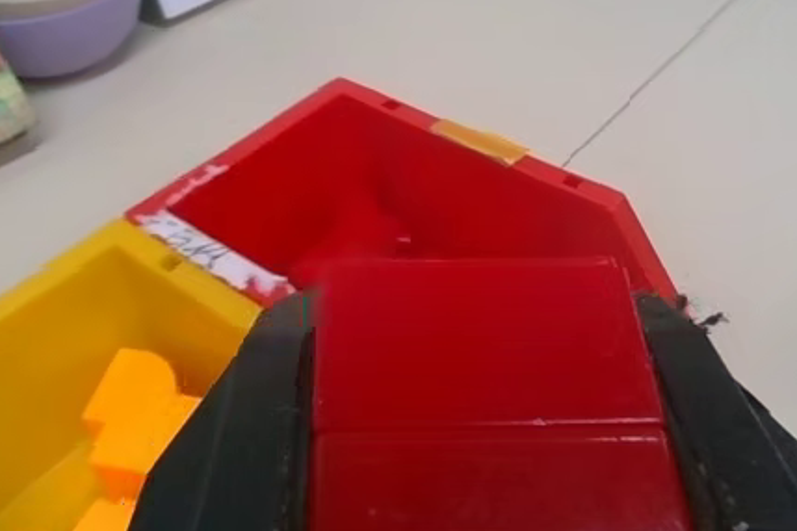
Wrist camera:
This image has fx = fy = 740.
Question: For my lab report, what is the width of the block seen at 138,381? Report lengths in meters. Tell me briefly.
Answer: For the block seen at 138,381, the width is 0.030 meters.

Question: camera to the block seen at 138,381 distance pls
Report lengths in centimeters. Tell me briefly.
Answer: The block seen at 138,381 is at a depth of 26.1 centimeters.

